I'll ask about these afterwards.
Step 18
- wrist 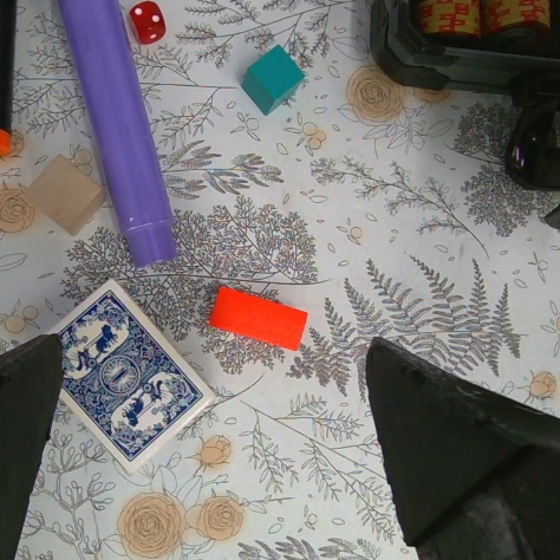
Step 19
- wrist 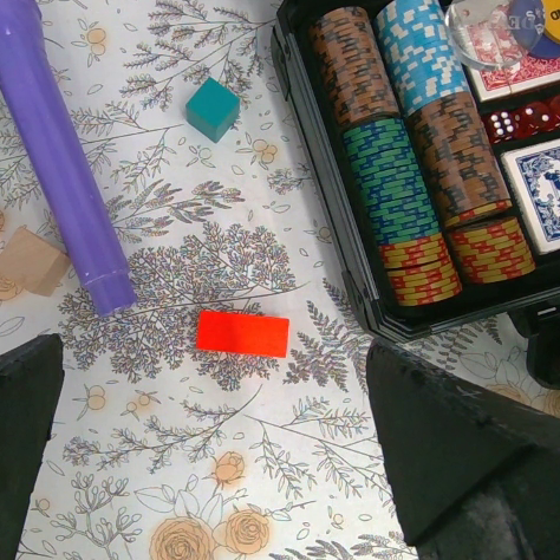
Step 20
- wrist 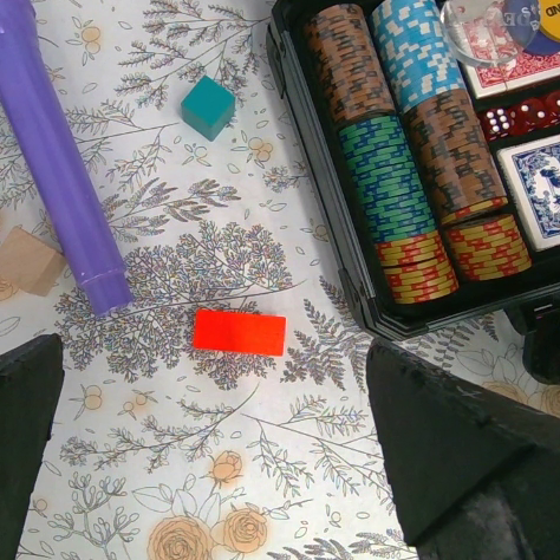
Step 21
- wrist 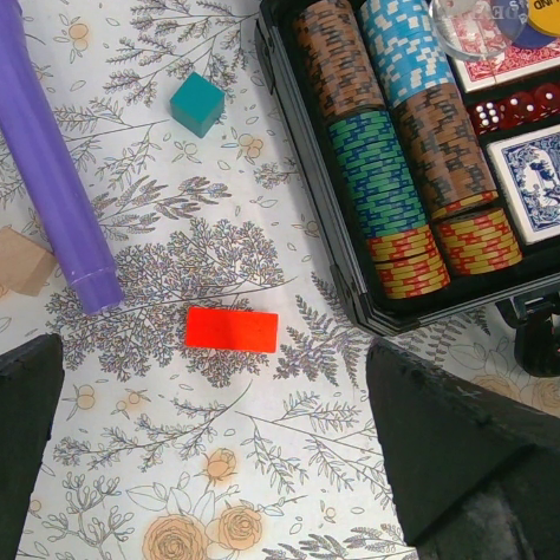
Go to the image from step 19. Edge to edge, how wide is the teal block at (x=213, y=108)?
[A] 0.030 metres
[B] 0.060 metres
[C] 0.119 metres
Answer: A
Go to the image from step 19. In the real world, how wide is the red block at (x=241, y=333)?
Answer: 0.024 metres.
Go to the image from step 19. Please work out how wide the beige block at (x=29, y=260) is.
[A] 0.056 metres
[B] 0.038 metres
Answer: B
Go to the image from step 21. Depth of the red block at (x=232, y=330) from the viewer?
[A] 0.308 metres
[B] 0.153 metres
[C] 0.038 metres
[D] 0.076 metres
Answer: A
